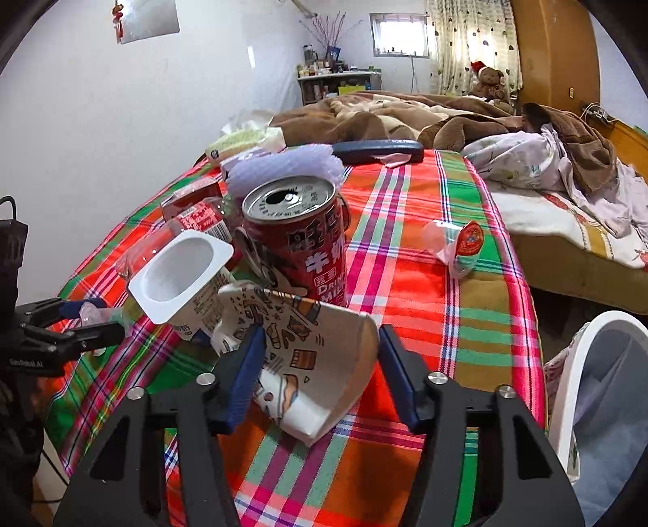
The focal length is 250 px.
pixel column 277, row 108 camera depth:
1.78m.
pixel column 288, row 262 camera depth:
0.12m.
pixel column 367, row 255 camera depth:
0.20m.
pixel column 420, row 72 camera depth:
1.76m.
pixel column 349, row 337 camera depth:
0.10m.
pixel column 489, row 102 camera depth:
1.45m.
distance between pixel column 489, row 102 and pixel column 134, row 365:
2.63m.
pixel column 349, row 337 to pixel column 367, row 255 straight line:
0.11m.
